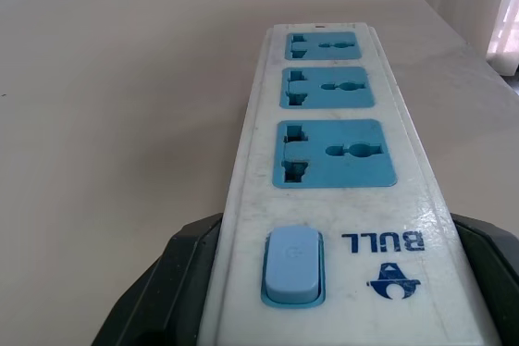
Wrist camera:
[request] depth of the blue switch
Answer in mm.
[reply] around 72 mm
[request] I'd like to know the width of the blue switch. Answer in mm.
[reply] around 11 mm
